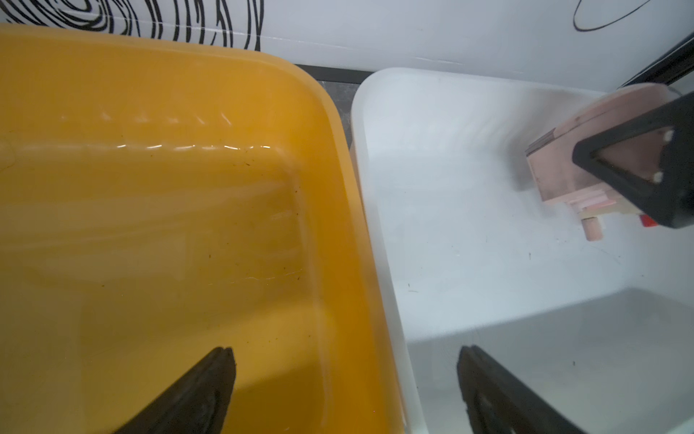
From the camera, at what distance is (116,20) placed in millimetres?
216

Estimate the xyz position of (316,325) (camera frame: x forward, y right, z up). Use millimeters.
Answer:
(171, -20, -70)

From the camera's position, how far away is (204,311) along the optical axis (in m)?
0.16

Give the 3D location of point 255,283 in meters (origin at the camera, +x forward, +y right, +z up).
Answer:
(0.171, -0.062, -0.042)

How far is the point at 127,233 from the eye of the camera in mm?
161

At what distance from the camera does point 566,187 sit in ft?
0.72

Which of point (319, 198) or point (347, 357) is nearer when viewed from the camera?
point (347, 357)

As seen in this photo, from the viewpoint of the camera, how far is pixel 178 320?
153 mm

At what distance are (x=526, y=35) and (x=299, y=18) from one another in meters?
0.28

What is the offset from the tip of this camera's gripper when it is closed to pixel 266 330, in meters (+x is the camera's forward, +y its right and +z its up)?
(0.068, -0.053, -0.019)

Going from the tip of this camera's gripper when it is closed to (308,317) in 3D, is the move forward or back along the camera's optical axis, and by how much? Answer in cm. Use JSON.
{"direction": "forward", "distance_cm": 7.7}

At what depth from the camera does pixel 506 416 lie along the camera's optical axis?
7.1 centimetres

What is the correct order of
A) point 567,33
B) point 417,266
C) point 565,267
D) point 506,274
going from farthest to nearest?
point 567,33 > point 565,267 > point 506,274 > point 417,266

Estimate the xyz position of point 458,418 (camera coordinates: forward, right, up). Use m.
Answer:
(0.180, 0.085, -0.139)

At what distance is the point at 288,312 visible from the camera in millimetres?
170

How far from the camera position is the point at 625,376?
23.0 cm

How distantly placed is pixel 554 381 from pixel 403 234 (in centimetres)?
17.7

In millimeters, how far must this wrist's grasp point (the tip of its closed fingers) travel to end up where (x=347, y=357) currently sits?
53

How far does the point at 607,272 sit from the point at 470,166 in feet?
0.61

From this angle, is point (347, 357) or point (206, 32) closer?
point (347, 357)

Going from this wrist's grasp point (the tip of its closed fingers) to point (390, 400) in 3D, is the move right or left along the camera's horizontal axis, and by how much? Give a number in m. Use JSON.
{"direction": "right", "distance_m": 0.021}

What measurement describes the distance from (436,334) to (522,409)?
0.450ft

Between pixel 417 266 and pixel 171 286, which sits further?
pixel 417 266

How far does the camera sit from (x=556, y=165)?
0.23 m

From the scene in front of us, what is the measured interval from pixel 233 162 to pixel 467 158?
233 mm

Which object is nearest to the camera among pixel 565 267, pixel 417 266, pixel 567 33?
pixel 417 266

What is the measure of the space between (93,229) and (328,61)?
26.3 cm
